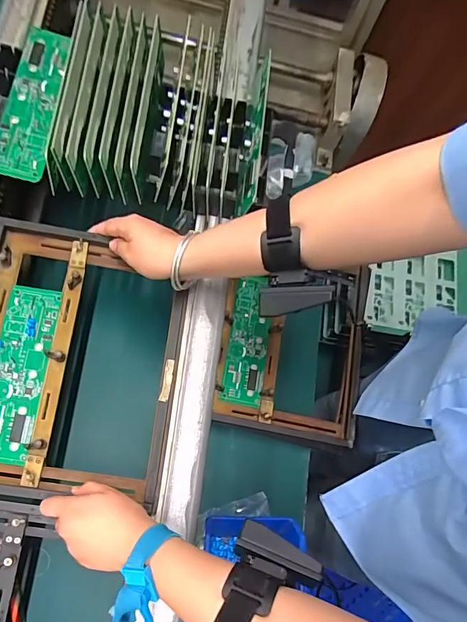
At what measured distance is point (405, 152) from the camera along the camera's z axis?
0.365 metres

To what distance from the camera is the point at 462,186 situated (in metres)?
0.321

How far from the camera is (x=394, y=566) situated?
370 mm

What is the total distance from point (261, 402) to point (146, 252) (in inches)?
9.66

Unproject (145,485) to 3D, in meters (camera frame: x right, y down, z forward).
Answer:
(-0.090, 0.183, 0.373)

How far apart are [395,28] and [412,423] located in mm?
859

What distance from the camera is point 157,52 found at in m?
0.528

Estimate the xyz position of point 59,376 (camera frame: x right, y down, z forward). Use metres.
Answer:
(-0.187, 0.076, 0.408)

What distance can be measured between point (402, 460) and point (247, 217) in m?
0.274

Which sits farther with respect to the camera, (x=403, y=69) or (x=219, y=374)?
(x=403, y=69)

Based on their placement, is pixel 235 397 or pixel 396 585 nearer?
pixel 396 585

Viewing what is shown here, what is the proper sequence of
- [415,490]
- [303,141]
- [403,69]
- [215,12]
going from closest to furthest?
1. [415,490]
2. [303,141]
3. [215,12]
4. [403,69]

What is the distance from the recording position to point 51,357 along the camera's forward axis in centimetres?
41.1

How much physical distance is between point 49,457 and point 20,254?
0.757 ft

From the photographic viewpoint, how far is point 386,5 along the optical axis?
954 millimetres

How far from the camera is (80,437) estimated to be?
18.78 inches

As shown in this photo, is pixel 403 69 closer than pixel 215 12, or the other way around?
pixel 215 12

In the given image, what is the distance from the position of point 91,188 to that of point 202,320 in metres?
0.180

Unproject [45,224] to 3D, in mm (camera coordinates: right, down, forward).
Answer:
(-215, -85, 477)

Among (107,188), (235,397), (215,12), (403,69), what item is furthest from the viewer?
(403,69)

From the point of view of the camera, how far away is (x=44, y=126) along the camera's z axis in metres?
0.488

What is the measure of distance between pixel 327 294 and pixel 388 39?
2.645ft

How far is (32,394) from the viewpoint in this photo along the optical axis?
0.394 m
